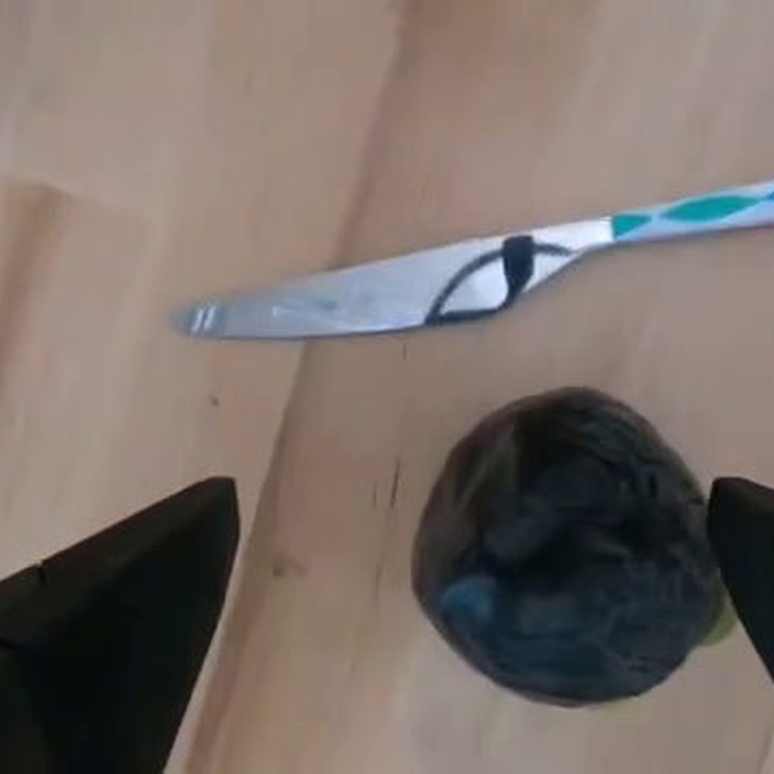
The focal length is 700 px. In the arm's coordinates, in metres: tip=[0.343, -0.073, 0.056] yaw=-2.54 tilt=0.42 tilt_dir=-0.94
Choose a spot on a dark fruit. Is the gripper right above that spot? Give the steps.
Dark fruit: pixel (568, 545)
Where the gripper would land: (474, 506)
Error right in the image ≈ 0.015 m
Error up in the image ≈ -0.006 m
Image right, in the arm's axes = (cos(yaw), sin(yaw)) = (cos(-2.54), sin(-2.54)) = (-0.824, -0.566)
Image up, in the arm's axes = (-sin(yaw), cos(yaw)) = (0.566, -0.824)
Move = error right * image right + error up * image up = 0.015 * (-0.824, -0.566) + (-0.006) * (0.566, -0.824) = (-0.016, -0.004) m
New position = tip + move = (0.343, -0.073) + (-0.016, -0.004) = (0.327, -0.077) m
Length of the move = sqrt((-0.016)^2 + (-0.004)^2) = 0.016 m
Lined up (within 0.02 m)? 0.016 < 0.02, so yes
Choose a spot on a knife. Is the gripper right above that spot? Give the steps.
Knife: pixel (626, 237)
Where the gripper would land: (474, 506)
Error right in the image ≈ 0.039 m
Error up in the image ≈ 0.060 m
Image right, in the arm's axes = (cos(yaw), sin(yaw)) = (cos(-2.54), sin(-2.54)) = (-0.824, -0.566)
Image up, in the arm's axes = (-sin(yaw), cos(yaw)) = (0.566, -0.824)
Move = error right * image right + error up * image up = 0.039 * (-0.824, -0.566) + 0.060 * (0.566, -0.824) = (0.002, -0.072) m
New position = tip + move = (0.343, -0.073) + (0.002, -0.072) = (0.345, -0.145) m
Length of the move = sqrt(0.002^2 + (-0.072)^2) = 0.072 m
Lined up (within 0.02 m)? 0.072 >= 0.02, so no
